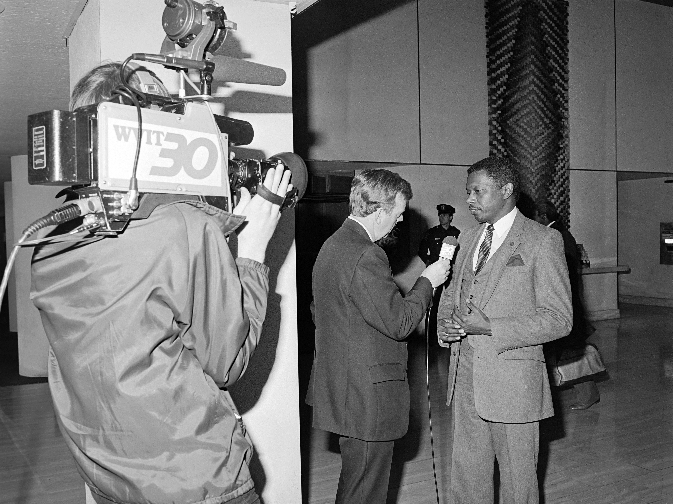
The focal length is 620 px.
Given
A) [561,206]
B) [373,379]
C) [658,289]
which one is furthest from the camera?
[658,289]

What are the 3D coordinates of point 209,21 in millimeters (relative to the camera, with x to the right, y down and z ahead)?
(-270, -488, 1308)

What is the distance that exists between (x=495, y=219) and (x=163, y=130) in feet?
5.19

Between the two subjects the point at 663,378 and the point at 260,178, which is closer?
the point at 260,178

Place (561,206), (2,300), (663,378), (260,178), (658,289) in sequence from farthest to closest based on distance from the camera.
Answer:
1. (658,289)
2. (561,206)
3. (663,378)
4. (260,178)
5. (2,300)

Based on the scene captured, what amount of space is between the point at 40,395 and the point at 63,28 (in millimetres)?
4081

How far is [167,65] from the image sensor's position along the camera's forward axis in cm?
129

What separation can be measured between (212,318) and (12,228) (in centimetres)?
919

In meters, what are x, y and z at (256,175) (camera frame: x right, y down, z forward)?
(-0.18, -0.17, 1.37)

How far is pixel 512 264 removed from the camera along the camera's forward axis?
231cm

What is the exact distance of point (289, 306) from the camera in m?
2.57

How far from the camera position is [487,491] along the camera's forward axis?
2.42 meters

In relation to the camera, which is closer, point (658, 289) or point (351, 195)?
point (351, 195)

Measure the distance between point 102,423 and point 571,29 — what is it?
391 inches

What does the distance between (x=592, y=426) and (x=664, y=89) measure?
26.4 feet

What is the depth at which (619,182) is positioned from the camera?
12422mm

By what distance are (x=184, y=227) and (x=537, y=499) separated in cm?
179

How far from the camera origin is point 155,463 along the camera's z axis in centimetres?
117

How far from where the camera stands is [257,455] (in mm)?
2479

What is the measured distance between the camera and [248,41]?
244 centimetres

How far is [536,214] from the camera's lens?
194 inches

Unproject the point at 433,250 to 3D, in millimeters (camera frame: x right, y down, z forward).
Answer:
(1129, -17, 7199)

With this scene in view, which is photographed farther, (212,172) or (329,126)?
(329,126)
